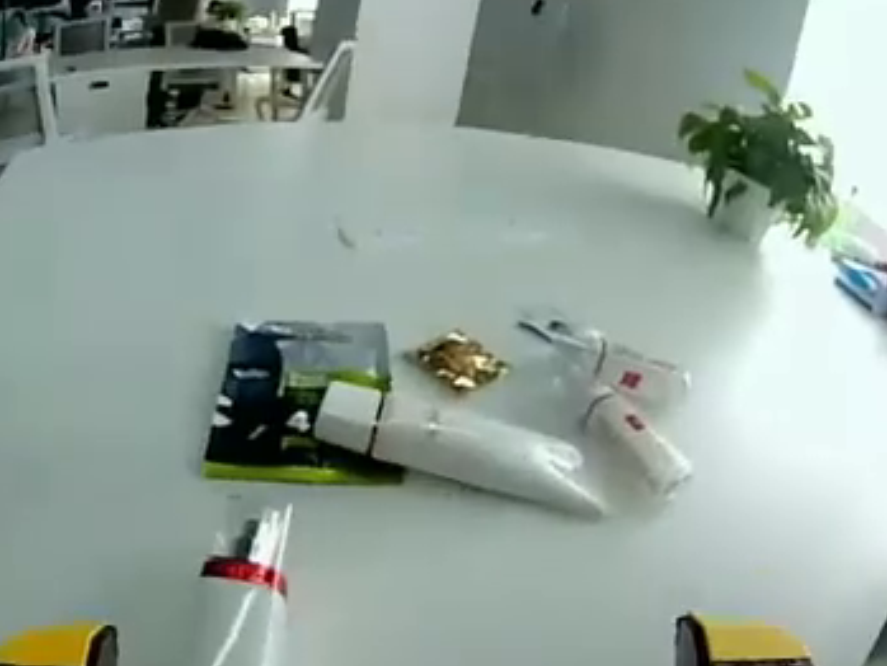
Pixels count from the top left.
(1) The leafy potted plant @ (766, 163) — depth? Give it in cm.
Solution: 78.8 cm.
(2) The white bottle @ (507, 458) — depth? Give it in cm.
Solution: 30.9 cm.
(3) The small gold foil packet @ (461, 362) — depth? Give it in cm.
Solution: 41.2 cm.
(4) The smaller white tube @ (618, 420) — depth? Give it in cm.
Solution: 34.2 cm.
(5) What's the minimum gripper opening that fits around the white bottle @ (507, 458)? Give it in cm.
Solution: 4.0 cm.
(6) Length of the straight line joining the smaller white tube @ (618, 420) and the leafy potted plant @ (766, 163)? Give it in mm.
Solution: 850 mm.
